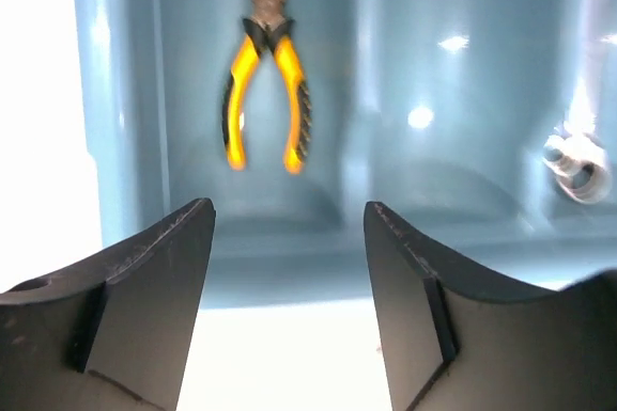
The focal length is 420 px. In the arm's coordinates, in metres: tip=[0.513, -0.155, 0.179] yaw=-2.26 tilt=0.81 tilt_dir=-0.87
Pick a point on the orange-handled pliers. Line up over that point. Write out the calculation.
Orange-handled pliers: at (268, 29)
Spot straight below the gripper: (258, 167)
Gap right in the picture ~ 0.005 m
Gap up in the picture ~ 0.090 m
Picture right, in the arm's axes = (cos(yaw), sin(yaw)) = (cos(-2.26), sin(-2.26)) = (-0.636, -0.772)
Picture up, in the arm's axes = (-sin(yaw), cos(yaw)) = (0.772, -0.636)
Move = gap right * picture right + gap up * picture up = 0.005 * (-0.636, -0.772) + 0.090 * (0.772, -0.636) = (0.066, -0.061) m
New position = tip + move = (0.513, -0.155) + (0.066, -0.061) = (0.579, -0.216) m
Distance to move = sqrt(0.066**2 + (-0.061)**2) = 0.090 m
Already lined up (within 0.02 m)? 0.090 >= 0.02, so no
